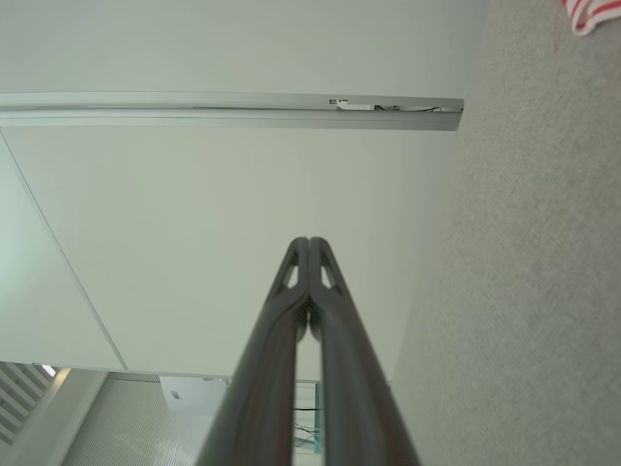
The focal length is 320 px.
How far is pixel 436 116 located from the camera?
2.075 feet

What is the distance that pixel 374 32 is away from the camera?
0.55 metres

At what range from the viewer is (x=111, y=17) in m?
0.56

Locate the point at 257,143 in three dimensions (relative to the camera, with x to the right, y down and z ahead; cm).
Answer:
(-11.6, -19.5, 68.7)

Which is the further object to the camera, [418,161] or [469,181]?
[418,161]

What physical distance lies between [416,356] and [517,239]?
1.046 feet

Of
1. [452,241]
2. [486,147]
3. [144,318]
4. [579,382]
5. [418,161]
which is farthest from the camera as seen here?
[144,318]

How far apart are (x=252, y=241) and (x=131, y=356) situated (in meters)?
0.77

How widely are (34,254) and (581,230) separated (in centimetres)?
119.8

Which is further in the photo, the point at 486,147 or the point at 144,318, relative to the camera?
the point at 144,318

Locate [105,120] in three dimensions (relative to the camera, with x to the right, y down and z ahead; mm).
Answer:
(-439, -240, 668)

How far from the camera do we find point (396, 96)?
2.015 ft

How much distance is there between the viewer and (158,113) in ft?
2.17

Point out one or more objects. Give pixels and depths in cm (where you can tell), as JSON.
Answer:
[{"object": "worktop", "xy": [579, 292], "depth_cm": 16.5}, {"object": "garment", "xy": [598, 11]}]

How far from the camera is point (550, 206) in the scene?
189 millimetres

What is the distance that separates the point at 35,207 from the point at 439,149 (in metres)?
1.00

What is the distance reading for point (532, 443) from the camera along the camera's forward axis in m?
0.20

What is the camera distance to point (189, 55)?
595 mm
